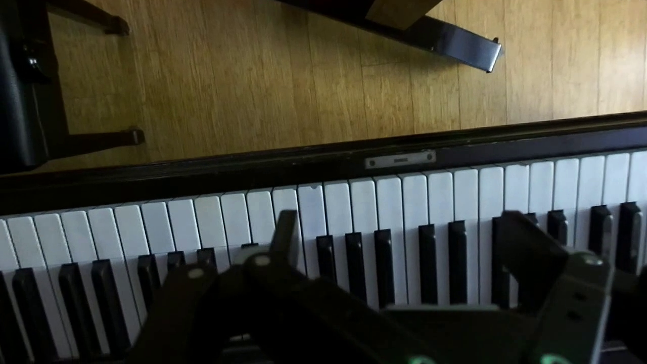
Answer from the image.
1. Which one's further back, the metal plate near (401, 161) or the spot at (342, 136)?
the spot at (342, 136)
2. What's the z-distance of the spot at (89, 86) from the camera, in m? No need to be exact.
around 1.04 meters
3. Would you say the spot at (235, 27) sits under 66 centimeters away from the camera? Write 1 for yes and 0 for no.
0
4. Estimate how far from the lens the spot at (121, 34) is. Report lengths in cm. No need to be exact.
around 101 centimeters
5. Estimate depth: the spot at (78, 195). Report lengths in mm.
around 346 millimeters
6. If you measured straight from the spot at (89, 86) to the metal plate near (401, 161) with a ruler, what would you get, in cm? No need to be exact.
around 104 centimeters
